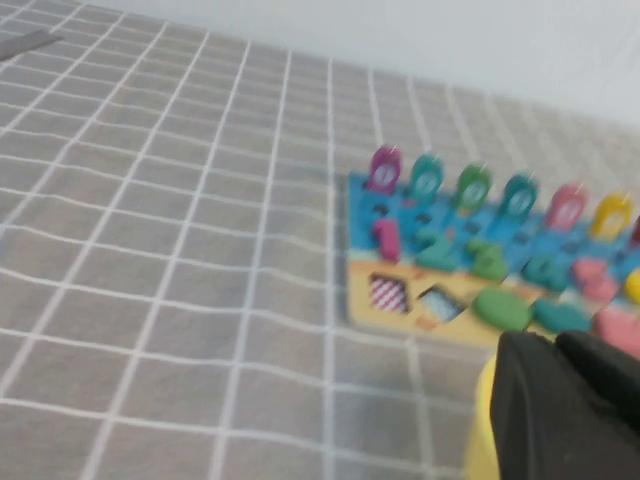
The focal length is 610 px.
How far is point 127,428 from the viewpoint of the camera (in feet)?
0.843

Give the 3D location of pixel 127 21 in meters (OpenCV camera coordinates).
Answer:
(-0.222, -0.257, 0.701)

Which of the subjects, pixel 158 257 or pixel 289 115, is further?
pixel 289 115

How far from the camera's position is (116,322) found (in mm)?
306

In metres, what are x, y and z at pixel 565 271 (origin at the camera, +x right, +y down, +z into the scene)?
(0.175, 0.018, 0.440)

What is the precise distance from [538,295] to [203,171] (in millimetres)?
253

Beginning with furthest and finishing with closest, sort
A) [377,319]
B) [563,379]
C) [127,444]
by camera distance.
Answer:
1. [377,319]
2. [127,444]
3. [563,379]

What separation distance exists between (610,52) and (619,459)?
2.516 ft

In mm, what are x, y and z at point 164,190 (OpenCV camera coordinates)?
(-108, -38, 417)

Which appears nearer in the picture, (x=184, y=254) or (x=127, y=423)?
(x=127, y=423)

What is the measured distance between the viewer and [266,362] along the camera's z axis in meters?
0.306

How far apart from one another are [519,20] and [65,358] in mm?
632

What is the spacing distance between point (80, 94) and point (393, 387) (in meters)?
0.371

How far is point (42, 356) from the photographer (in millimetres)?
278

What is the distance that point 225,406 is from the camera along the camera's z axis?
0.278 metres

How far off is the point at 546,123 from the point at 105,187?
51.8cm

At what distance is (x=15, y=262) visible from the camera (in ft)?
1.064

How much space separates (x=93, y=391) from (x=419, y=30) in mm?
590

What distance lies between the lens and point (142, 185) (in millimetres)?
416

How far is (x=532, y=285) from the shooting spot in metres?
0.419

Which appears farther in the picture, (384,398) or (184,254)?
(184,254)

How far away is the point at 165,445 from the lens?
0.835 feet

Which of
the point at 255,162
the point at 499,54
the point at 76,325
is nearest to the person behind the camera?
the point at 76,325
